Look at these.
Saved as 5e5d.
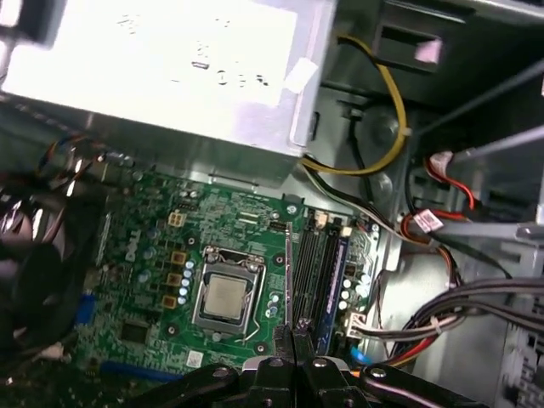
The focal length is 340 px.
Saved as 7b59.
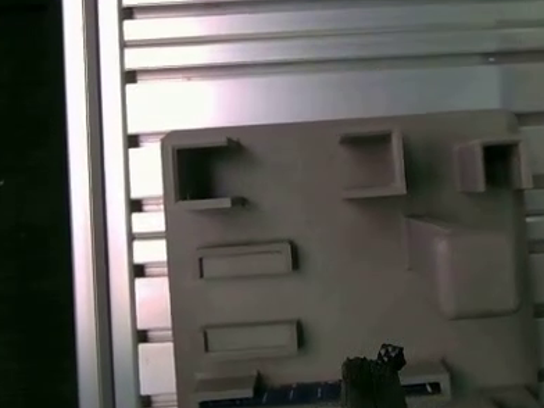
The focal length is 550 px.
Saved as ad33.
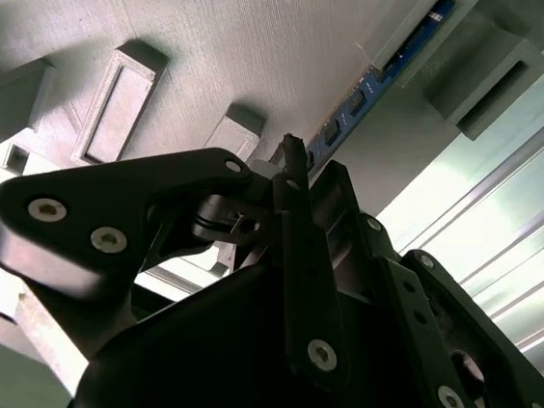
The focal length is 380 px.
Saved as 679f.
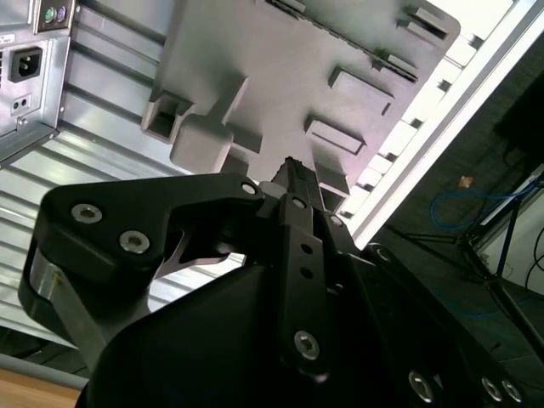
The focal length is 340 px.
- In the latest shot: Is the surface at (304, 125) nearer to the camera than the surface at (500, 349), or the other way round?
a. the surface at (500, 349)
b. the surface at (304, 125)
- b
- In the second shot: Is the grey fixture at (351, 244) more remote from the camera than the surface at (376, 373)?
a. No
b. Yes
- b
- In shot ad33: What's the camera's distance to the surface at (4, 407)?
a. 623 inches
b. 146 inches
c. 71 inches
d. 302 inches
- c
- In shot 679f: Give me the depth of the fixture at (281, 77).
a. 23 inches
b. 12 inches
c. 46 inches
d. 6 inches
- b
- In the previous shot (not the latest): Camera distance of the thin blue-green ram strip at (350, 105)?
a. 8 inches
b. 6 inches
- b
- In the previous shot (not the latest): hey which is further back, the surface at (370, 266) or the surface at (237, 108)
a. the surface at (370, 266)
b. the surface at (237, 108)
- b
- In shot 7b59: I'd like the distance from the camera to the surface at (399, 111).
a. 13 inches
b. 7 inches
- a
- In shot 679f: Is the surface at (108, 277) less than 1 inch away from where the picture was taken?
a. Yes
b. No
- b
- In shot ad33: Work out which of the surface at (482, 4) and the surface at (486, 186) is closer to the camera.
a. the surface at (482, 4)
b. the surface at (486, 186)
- a
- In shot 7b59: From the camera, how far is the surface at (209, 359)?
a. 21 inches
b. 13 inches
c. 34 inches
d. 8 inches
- b
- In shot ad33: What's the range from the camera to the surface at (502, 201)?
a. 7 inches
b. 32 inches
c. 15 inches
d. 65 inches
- a
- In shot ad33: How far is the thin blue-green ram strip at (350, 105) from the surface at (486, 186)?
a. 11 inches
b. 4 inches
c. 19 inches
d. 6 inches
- b
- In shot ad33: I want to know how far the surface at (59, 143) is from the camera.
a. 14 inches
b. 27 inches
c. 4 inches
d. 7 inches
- d
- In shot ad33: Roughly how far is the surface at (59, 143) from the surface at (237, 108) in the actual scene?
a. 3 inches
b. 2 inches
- a
